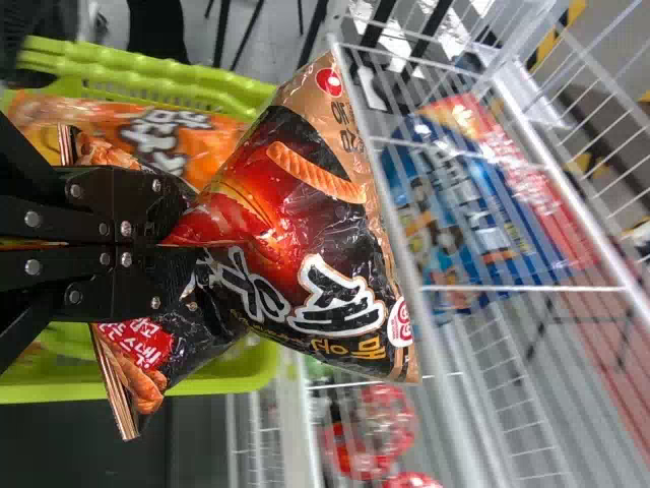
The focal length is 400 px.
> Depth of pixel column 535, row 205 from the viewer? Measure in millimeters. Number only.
454
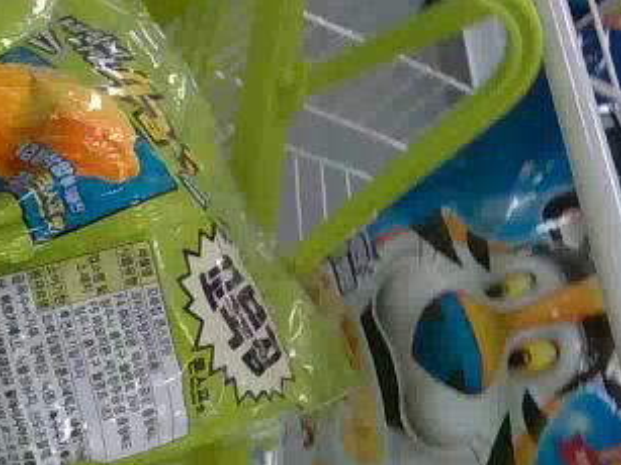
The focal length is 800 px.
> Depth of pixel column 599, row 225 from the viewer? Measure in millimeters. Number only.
247
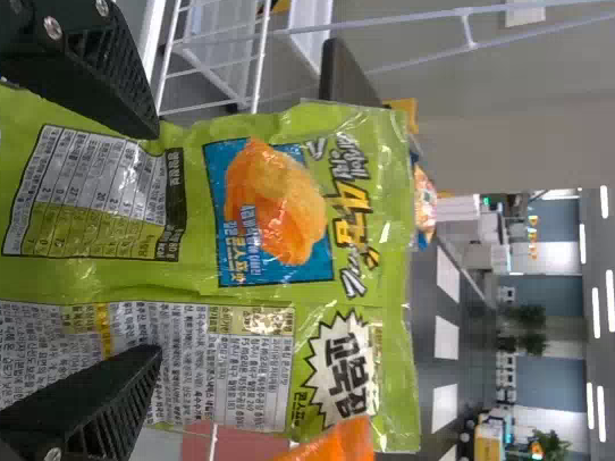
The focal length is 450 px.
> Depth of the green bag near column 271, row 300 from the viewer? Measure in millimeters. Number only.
181
